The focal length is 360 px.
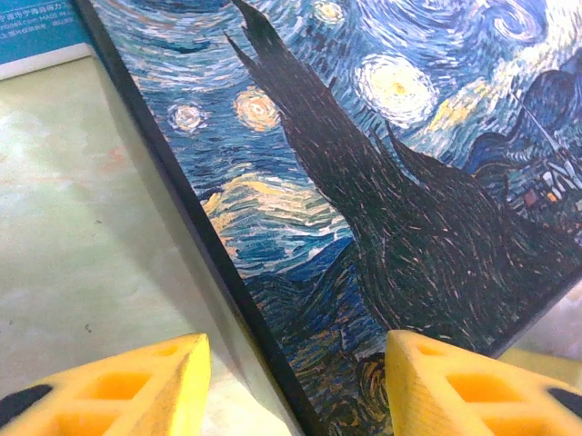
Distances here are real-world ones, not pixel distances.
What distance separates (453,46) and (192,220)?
11.7cm

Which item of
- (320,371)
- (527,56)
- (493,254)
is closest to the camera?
(320,371)

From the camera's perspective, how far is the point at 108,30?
105mm

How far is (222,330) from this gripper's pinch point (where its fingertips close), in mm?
82

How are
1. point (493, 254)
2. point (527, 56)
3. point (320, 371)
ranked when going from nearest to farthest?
1. point (320, 371)
2. point (493, 254)
3. point (527, 56)

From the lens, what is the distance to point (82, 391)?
64 mm

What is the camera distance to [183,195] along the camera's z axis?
0.095m

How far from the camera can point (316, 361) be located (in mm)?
89

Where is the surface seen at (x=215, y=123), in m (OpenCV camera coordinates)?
(-0.022, -0.027, 0.102)

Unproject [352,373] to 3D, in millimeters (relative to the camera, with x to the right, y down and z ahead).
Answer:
(15, 39, 90)

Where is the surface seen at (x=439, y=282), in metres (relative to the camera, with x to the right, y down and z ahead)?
(0.043, 0.019, 0.104)

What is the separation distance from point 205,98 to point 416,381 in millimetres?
90

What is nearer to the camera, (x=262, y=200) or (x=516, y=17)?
(x=262, y=200)

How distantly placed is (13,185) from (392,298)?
17.4 centimetres

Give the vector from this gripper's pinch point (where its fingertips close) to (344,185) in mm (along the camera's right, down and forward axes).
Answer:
(15, -39, 11)

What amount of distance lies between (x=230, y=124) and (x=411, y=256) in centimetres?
6.5

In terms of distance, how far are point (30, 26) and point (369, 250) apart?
0.177 m

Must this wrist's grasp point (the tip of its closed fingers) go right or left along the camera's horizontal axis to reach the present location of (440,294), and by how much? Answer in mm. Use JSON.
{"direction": "right", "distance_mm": 42}

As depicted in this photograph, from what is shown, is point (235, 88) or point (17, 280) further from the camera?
point (17, 280)

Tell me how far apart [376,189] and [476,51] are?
0.078 metres

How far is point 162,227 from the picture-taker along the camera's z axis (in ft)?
0.575

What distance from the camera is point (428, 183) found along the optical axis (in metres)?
0.114

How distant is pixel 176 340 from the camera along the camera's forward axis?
8.4 cm

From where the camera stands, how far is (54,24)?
0.535 feet

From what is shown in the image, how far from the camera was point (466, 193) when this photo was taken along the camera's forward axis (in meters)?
0.116

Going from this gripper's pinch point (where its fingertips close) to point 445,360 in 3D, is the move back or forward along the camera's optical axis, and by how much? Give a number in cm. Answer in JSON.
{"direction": "back", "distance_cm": 2.1}

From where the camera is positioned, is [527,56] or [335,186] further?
[527,56]
